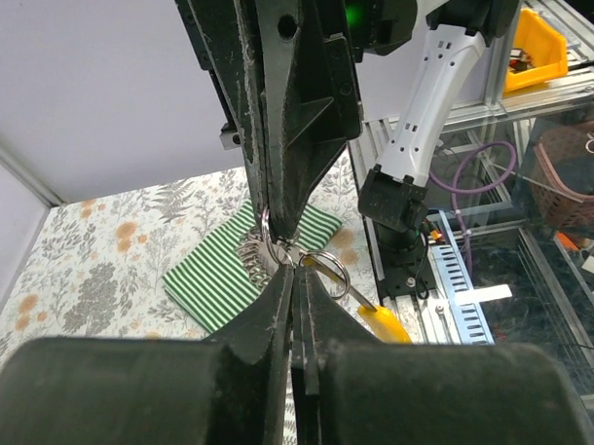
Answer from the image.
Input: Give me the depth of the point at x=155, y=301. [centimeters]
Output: 65.3 centimeters
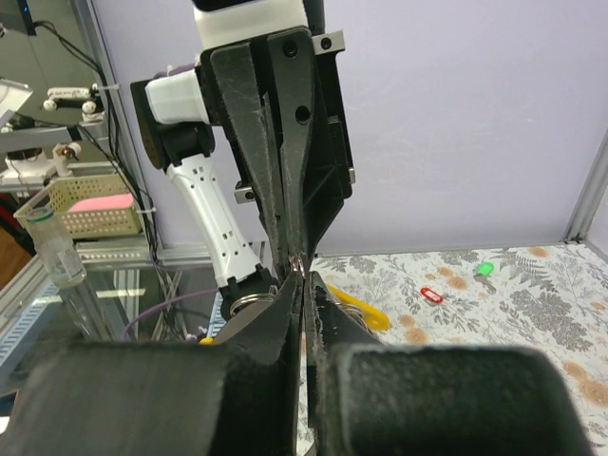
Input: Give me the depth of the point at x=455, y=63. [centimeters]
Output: 70.0 centimeters
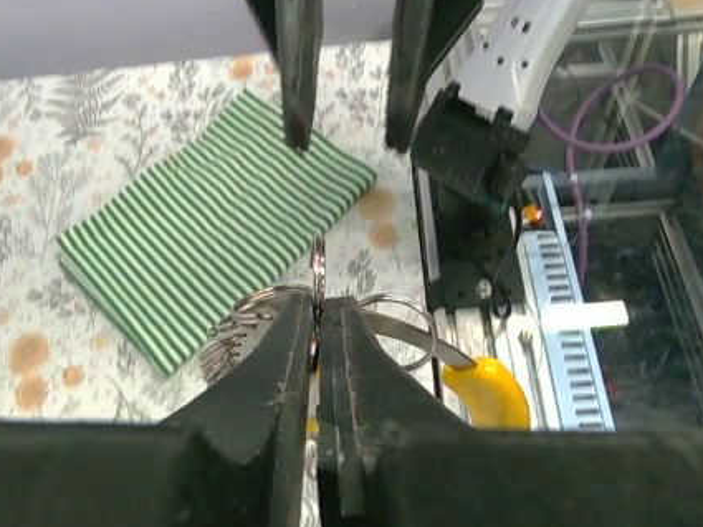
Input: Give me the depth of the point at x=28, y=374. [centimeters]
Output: 57.6 centimeters
